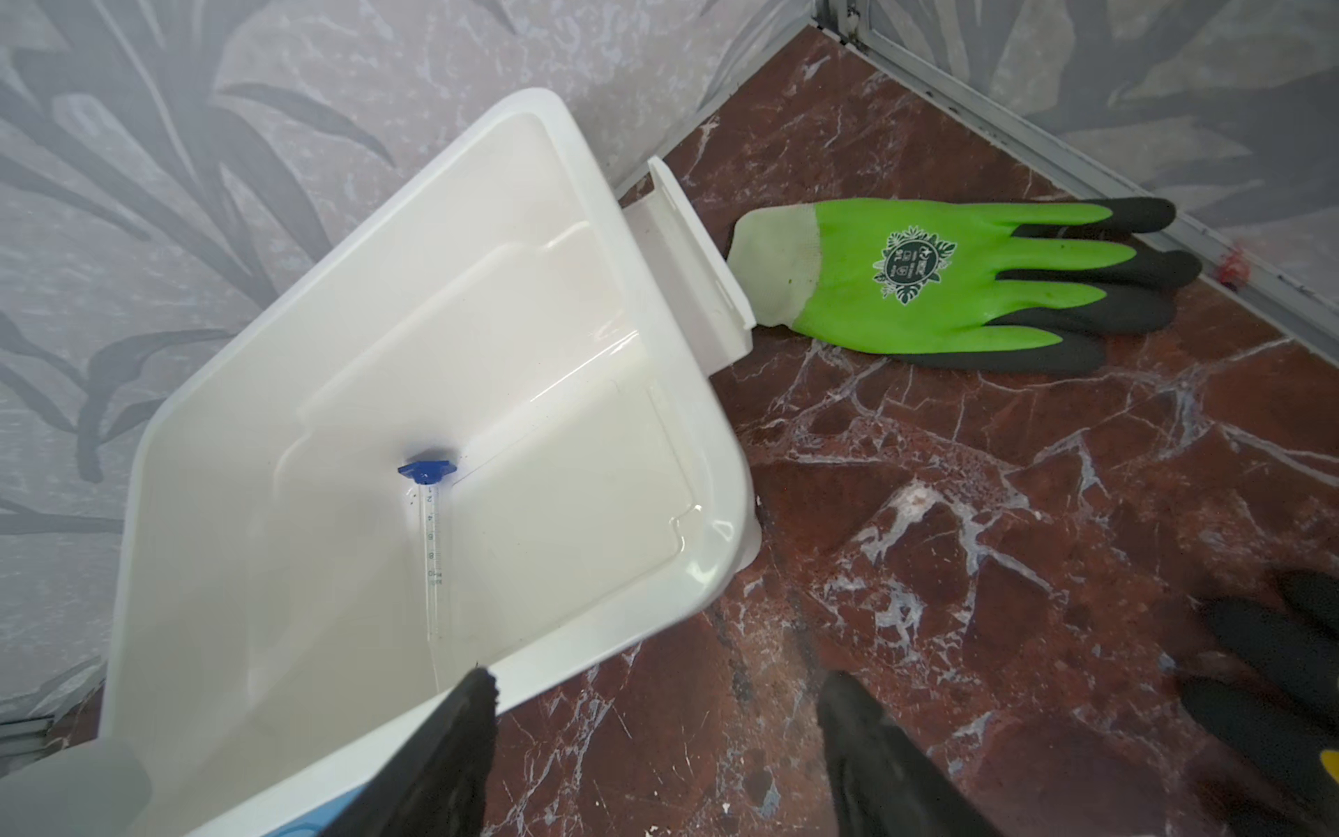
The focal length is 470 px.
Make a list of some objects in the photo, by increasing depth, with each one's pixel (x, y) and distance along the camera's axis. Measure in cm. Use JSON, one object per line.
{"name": "green and black glove", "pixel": [987, 287], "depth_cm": 26.1}
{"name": "clear tube with blue cap", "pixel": [428, 476], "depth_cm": 38.7}
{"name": "white plastic box", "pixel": [487, 427], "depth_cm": 39.5}

